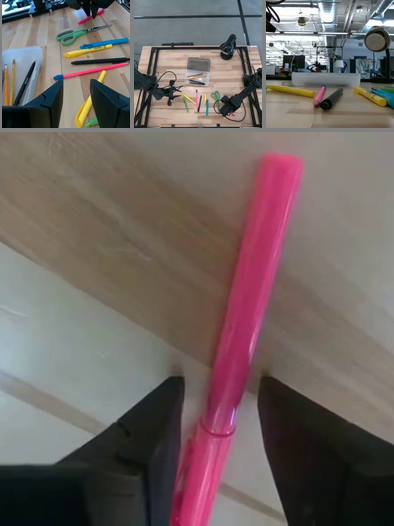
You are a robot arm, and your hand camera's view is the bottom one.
Operator: fingertips to the pink marker at (245, 306) under 70 millimetres? Return JSON.
Robot: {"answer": true}
